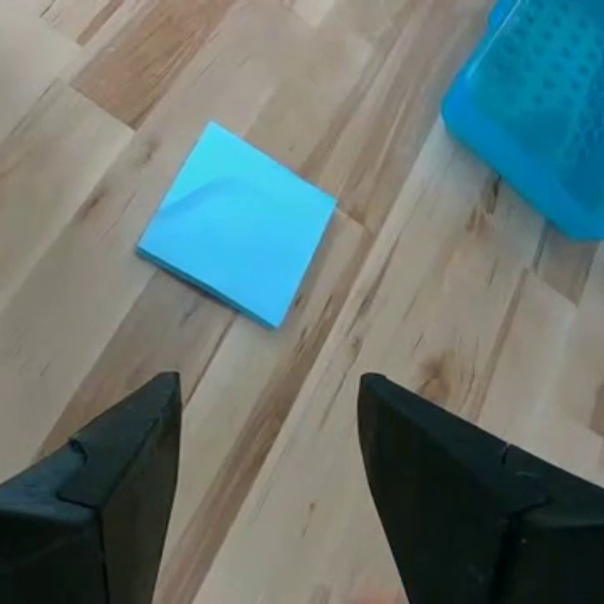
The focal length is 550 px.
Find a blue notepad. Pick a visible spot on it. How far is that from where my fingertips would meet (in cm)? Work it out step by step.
Where the fingertips would meet: at (280, 402), depth ≈ 11.0 cm
Blue notepad: at (239, 218), depth ≈ 26.3 cm
Ahead = object depth - fingertip depth = 26.3 - 11.0 = 15.3 cm
Right of the fingertips ≈ -0.6 cm
Down from the fingertips ≈ -6.2 cm
Total distance = √(ahead² + right² + down²) = √(15.3² + (-0.6)² + (-6.2)²) = 16.5 cm
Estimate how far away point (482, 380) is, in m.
0.297
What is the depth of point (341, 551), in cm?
25.6
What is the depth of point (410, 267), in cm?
29.7
